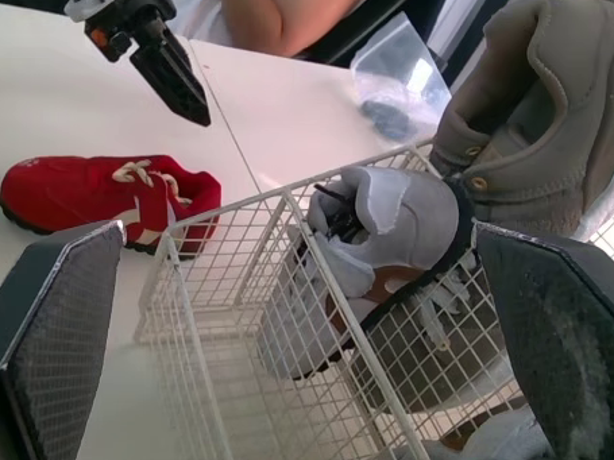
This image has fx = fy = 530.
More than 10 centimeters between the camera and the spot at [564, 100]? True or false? True.
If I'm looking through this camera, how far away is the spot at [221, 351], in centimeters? 37.0 centimeters.
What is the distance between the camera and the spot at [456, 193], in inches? 10.8 inches.
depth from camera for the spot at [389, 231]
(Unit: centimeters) 24.4 centimeters.
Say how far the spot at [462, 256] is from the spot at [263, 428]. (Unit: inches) 6.7 inches.
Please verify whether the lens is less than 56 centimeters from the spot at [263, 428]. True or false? True.
